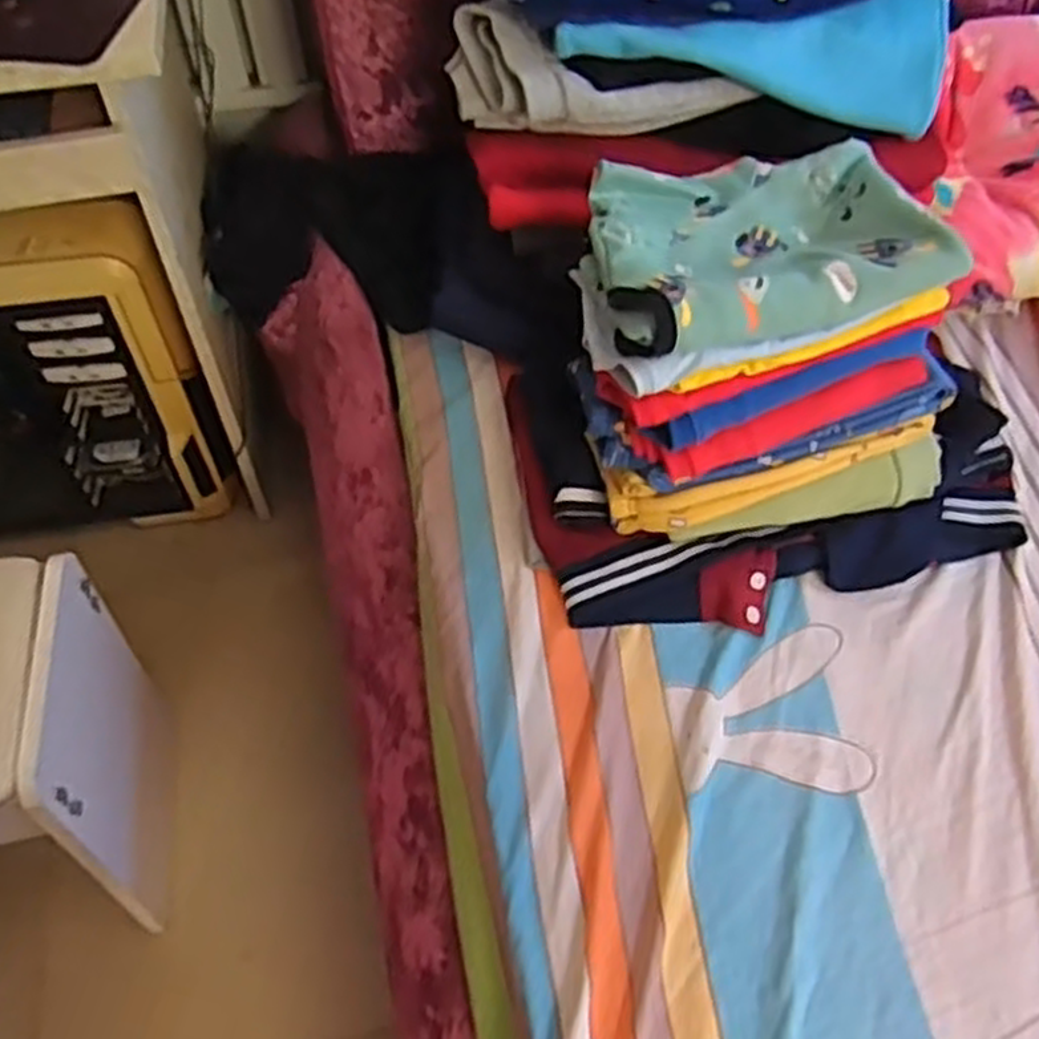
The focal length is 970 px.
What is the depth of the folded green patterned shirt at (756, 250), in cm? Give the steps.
Edge pixels: (591, 269), (958, 235)
Physical span ~ 29.8 cm
Span in pixels = sqrt((958 - 591)**2 + (269 - 235)**2) = 369 px
Depth = focal length * physical span / span in pixels = 970 * 29.8 / 369 = 78.3 cm
